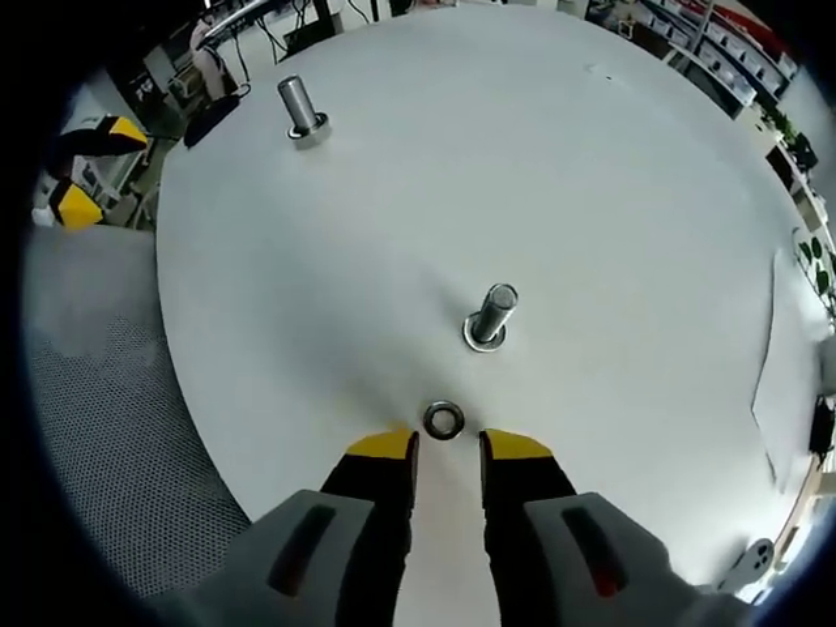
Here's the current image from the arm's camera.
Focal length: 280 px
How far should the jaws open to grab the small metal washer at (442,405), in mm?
about 19 millimetres
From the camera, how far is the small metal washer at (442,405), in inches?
about 5.0 inches
